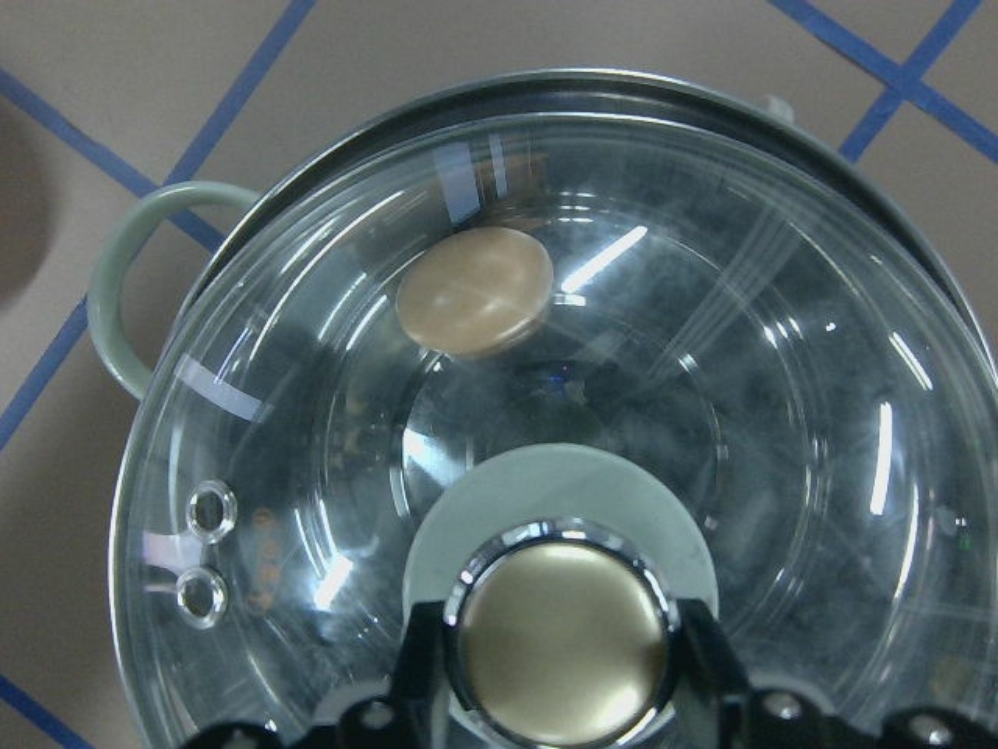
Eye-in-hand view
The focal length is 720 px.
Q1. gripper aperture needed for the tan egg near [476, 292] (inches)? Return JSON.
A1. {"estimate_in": 1.9}

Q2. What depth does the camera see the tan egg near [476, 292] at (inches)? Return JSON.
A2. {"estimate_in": 9.2}

